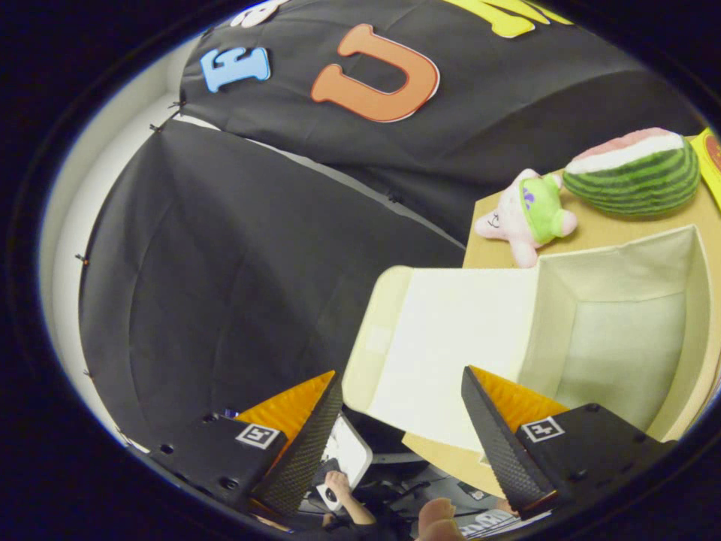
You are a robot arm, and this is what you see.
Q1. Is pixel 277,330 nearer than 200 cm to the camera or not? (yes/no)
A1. Yes.

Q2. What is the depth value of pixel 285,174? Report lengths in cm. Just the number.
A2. 74.4

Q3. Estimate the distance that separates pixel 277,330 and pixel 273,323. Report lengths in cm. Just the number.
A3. 2.7

